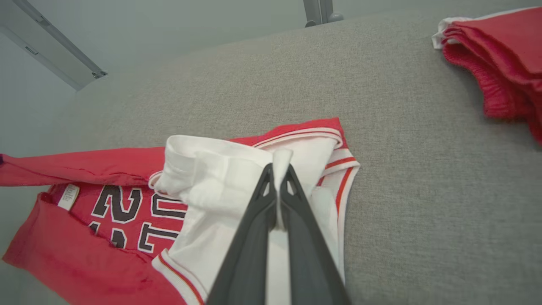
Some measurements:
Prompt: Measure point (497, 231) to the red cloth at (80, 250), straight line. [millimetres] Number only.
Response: 351

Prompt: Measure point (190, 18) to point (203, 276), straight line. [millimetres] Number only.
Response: 738

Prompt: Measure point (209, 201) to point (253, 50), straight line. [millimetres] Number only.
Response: 267

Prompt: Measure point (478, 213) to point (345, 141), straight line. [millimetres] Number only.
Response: 101

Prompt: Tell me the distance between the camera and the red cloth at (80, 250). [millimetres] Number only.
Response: 204

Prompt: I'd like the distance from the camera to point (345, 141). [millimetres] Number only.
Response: 183

